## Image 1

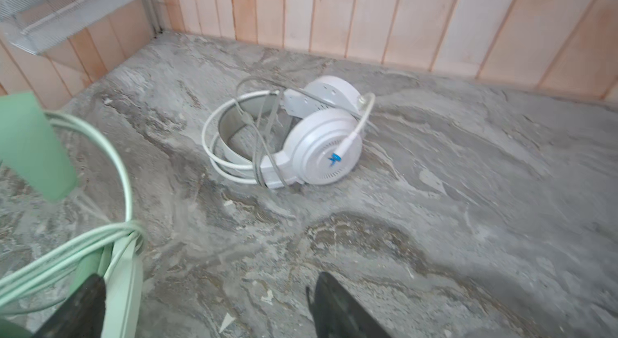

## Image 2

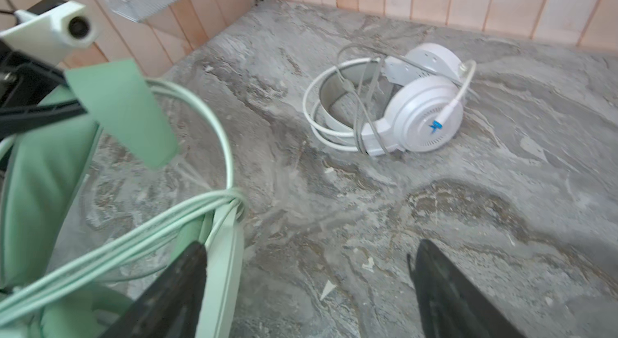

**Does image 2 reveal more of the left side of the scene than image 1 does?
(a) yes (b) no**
a

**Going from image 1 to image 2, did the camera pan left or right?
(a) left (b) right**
a

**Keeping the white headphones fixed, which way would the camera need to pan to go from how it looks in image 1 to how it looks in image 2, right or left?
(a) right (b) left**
b

